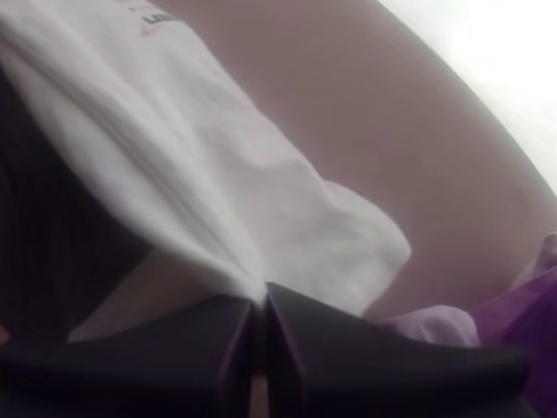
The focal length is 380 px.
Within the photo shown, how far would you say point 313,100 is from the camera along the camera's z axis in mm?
232

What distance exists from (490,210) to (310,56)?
0.581ft

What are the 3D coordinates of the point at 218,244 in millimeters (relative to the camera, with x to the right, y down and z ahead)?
(-16, 10, 102)

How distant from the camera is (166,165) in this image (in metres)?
0.100

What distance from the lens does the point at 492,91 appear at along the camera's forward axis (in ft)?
0.910

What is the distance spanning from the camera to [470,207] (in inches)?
9.99

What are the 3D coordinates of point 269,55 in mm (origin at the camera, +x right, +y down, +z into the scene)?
(-5, -98, 228)

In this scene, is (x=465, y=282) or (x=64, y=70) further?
(x=465, y=282)

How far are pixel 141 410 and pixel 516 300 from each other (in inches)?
8.50

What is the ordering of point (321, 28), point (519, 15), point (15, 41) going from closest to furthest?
1. point (15, 41)
2. point (321, 28)
3. point (519, 15)

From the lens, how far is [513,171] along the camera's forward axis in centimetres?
27.1

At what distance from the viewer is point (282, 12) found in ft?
0.768

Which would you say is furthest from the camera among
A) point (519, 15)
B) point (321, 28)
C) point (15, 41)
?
point (519, 15)

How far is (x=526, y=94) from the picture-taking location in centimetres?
29.4

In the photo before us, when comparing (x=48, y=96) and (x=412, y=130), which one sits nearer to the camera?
(x=48, y=96)

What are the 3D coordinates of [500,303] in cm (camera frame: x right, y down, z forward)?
(13.7, 5.9, 19.9)

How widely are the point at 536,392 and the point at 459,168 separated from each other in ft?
0.545

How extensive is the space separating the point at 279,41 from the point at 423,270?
0.587 ft

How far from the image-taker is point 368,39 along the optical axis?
248 mm

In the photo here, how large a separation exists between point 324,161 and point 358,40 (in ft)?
0.317

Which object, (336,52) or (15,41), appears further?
(336,52)

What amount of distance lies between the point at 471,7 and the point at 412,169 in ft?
0.641

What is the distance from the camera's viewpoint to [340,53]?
0.241m
